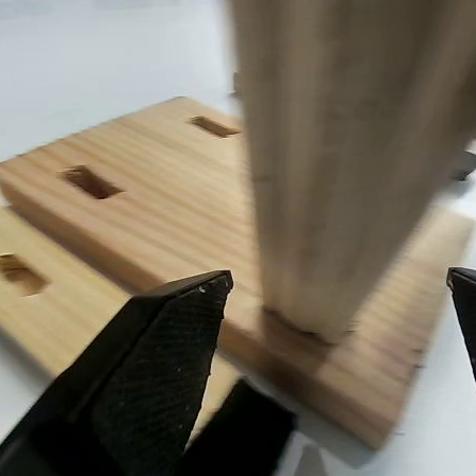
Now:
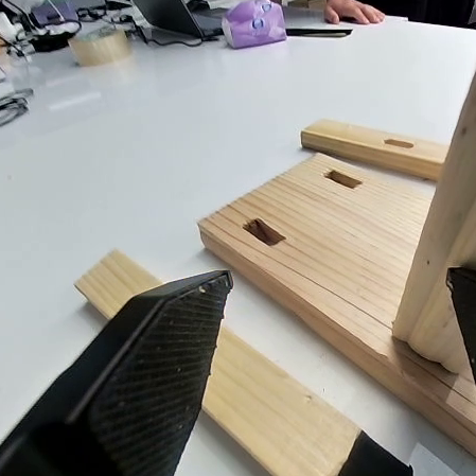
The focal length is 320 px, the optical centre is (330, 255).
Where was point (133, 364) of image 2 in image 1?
on the gripper
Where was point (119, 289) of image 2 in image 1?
out of view
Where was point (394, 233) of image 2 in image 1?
hidden
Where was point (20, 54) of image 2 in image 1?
out of view
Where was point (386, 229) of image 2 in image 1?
hidden
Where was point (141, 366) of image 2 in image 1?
on the gripper
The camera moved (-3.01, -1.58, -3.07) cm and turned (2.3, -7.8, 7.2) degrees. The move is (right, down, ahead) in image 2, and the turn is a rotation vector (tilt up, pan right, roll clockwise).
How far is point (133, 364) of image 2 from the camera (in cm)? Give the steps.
Same point in image 1: it moves with the camera, so can't triangulate
Depth by eye ≈ 5.6 cm
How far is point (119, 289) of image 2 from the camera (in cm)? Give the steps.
Same point in image 1: out of view, so can't triangulate
Depth by eye ≈ 20.1 cm
